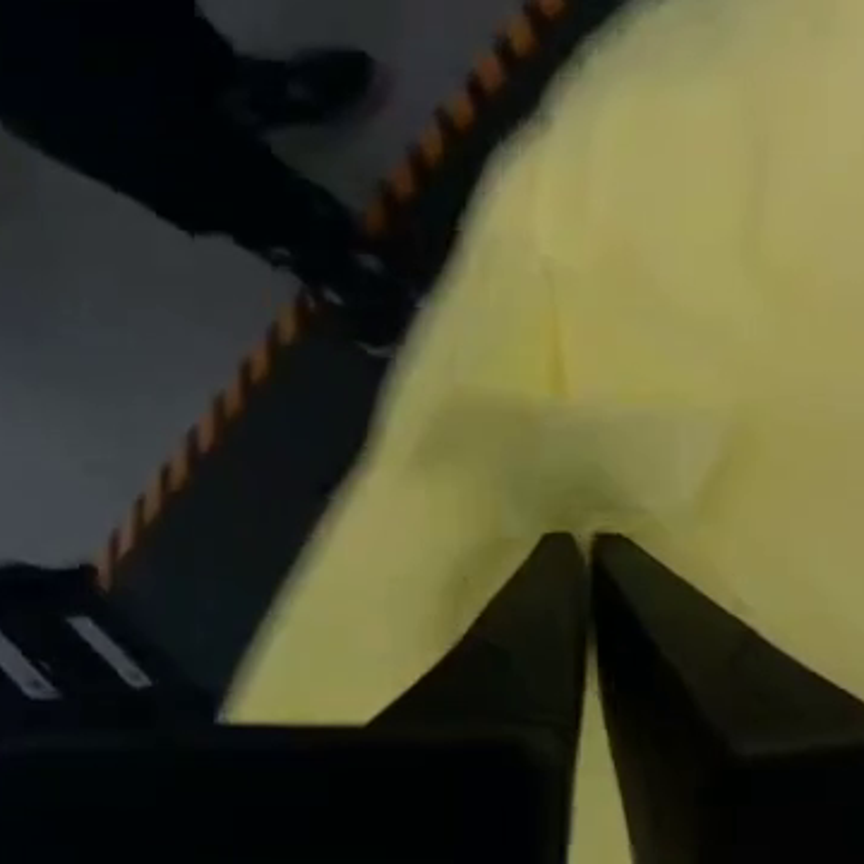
**Estimate the sideways and vertical offset of the yellow cloth at (x=841, y=339) from the gripper's line of sight.**
Slide 4.7 centimetres right and 2.5 centimetres up.

**distance from camera to the yellow cloth at (x=841, y=339)?**
About 13.2 centimetres from the camera.

